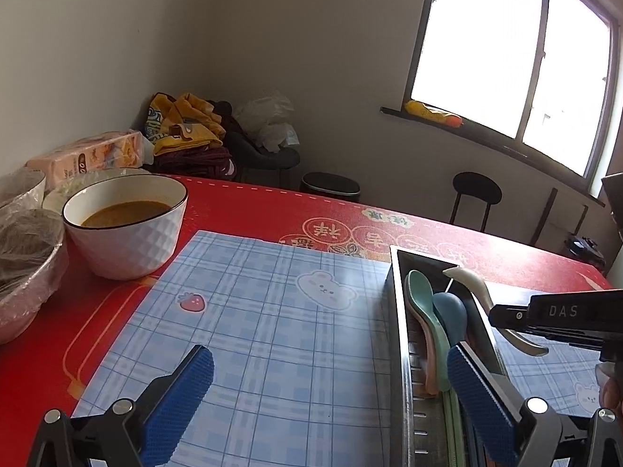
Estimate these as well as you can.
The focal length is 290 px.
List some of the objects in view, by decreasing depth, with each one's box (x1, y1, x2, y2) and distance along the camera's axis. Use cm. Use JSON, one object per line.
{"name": "black stool", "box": [449, 172, 502, 233], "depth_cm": 114.0}
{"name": "black stool", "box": [300, 172, 361, 202], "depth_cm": 106.5}
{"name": "black stool", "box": [210, 100, 300, 189], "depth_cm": 85.6}
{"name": "yellow cloth", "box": [145, 93, 226, 156], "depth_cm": 73.5}
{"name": "white bowl", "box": [62, 174, 187, 280], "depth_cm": 22.3}

